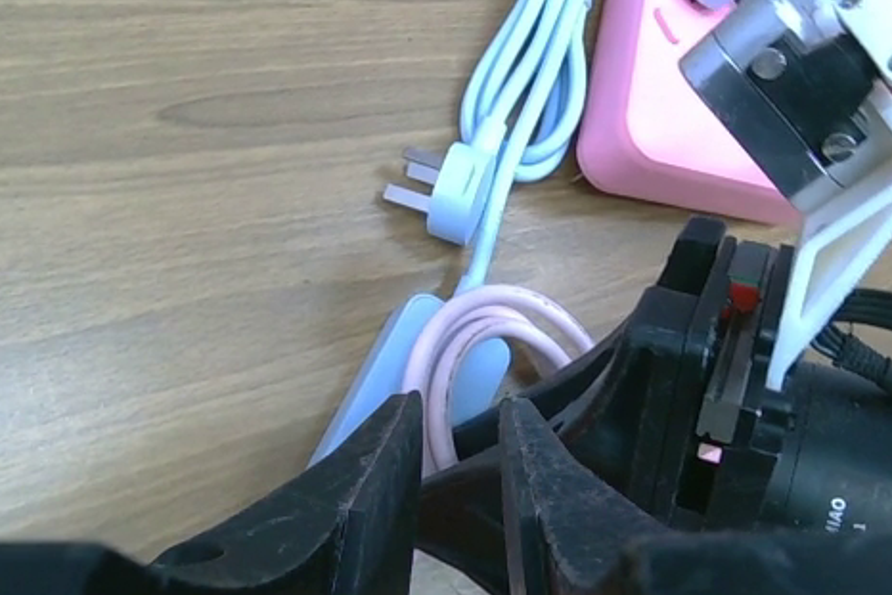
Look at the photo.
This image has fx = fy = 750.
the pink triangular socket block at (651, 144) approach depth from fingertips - 151 millimeters
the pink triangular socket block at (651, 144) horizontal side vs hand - Right
